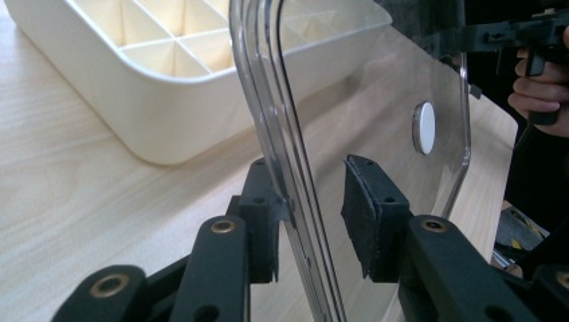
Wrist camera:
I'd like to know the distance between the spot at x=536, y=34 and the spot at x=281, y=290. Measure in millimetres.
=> 306 mm
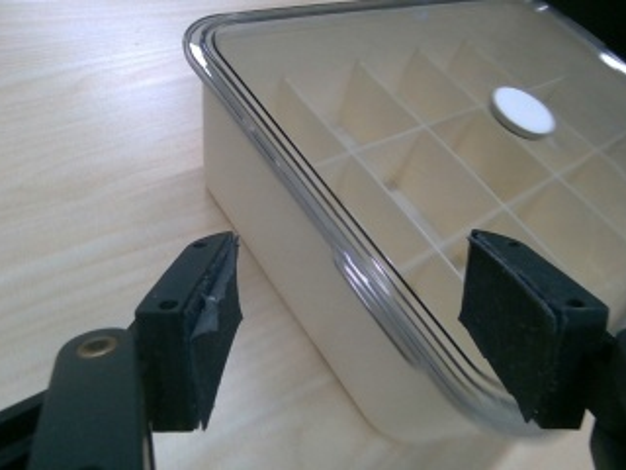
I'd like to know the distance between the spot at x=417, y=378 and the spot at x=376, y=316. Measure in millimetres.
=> 25 mm
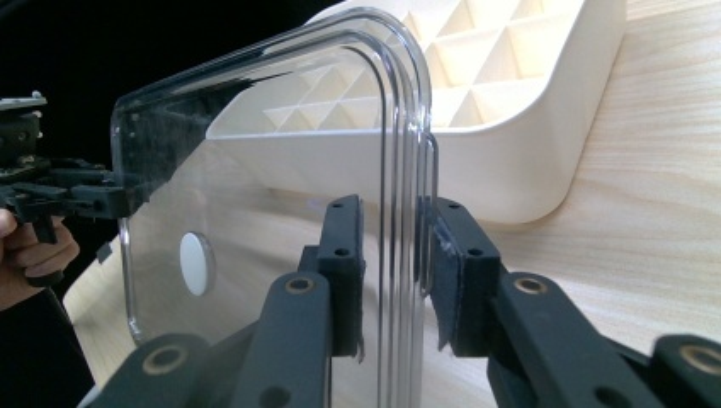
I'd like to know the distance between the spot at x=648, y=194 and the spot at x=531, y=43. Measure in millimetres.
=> 124 mm
